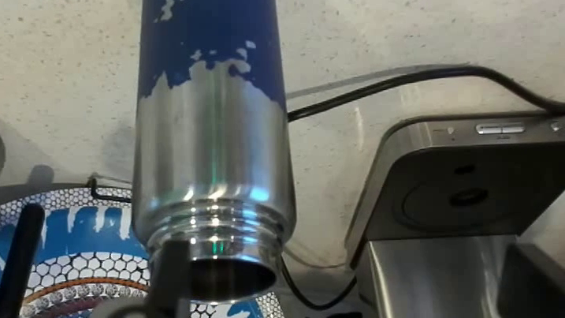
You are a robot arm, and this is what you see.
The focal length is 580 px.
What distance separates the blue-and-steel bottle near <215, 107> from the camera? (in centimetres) I'd say 24 cm.
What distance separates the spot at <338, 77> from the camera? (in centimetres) I'd say 45 cm.
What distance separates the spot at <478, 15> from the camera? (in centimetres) I'd say 41 cm.
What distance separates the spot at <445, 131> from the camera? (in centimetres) I'd say 49 cm.
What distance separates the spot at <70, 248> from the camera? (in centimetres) I'd say 54 cm.
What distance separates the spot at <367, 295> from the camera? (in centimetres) I'd say 63 cm.
